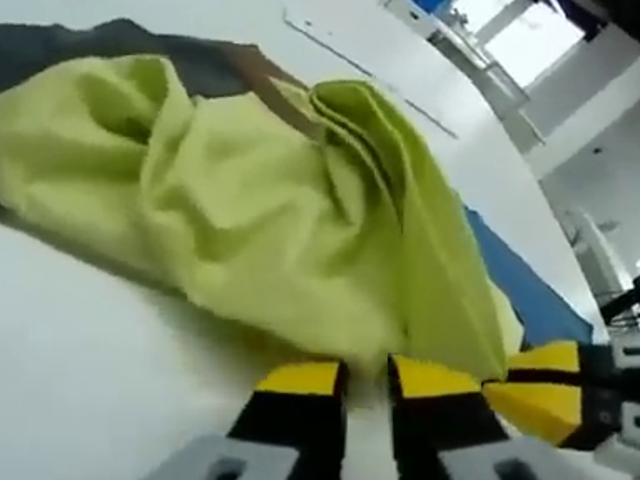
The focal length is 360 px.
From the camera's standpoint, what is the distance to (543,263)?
430 millimetres

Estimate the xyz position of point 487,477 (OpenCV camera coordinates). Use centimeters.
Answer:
(3.1, 4.9, 5.3)

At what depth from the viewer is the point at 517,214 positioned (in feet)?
1.534

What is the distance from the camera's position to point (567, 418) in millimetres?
110

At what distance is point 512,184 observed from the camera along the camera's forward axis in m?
0.551

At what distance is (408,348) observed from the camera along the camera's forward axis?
0.428ft

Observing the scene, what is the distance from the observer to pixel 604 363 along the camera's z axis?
0.124 metres

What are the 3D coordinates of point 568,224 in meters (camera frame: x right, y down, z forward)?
(2.218, -0.096, 2.592)

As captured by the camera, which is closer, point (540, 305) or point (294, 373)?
point (294, 373)

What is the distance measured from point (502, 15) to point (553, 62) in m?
1.620

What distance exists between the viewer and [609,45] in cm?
274.5

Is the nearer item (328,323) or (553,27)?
(328,323)

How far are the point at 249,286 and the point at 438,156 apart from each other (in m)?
0.319

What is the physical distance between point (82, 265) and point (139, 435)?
2.34 inches

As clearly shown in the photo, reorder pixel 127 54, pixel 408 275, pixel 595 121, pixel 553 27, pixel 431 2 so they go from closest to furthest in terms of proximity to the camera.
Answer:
1. pixel 408 275
2. pixel 127 54
3. pixel 431 2
4. pixel 595 121
5. pixel 553 27

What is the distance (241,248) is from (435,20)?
2.639 metres

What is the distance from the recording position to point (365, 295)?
0.426 feet

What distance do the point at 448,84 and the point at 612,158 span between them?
4856 millimetres

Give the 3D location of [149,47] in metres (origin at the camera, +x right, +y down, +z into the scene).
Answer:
(-0.103, -0.108, 0.166)

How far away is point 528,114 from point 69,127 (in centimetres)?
475.8

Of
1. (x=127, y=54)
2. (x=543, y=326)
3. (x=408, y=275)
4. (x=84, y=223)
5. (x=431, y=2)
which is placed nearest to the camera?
(x=84, y=223)

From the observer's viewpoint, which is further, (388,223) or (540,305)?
(540,305)

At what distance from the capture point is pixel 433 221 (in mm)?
130
